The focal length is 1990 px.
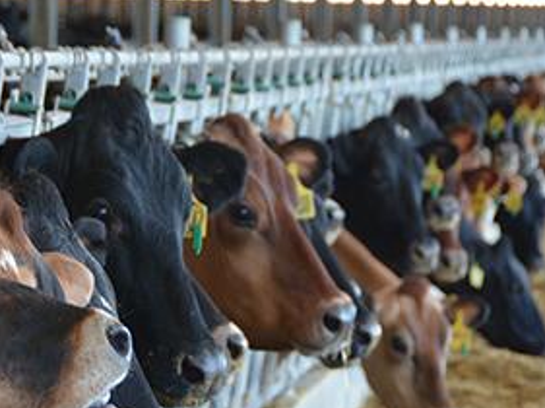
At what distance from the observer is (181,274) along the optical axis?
498 centimetres

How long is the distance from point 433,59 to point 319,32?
698cm

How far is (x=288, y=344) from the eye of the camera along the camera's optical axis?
6.53m

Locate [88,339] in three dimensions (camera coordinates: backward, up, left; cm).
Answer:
(-290, -20, 27)

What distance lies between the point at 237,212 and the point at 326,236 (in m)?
1.26

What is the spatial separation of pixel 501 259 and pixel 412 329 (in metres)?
2.41

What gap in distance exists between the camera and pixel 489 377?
1071 cm

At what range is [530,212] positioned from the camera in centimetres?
1411

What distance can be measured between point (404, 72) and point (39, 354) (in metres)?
10.9

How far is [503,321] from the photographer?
10.7m

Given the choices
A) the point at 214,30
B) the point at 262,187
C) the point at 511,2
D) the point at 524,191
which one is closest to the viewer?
the point at 262,187

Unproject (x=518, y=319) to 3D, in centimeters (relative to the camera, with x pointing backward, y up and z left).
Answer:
(-1074, -62, -131)

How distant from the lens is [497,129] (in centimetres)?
1424

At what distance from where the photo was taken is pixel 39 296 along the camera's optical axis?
2993 millimetres

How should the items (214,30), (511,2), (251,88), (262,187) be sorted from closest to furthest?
(262,187) → (251,88) → (214,30) → (511,2)

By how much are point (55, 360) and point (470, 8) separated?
39033 mm

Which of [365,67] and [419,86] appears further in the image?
[419,86]

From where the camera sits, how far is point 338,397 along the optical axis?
389 inches

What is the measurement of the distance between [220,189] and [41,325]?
10.7ft

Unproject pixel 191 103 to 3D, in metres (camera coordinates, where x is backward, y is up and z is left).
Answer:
(-7.31, 0.37, 0.30)

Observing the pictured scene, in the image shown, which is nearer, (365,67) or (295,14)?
(365,67)

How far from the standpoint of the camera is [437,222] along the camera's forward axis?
9.89 metres

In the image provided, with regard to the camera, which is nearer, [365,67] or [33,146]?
[33,146]
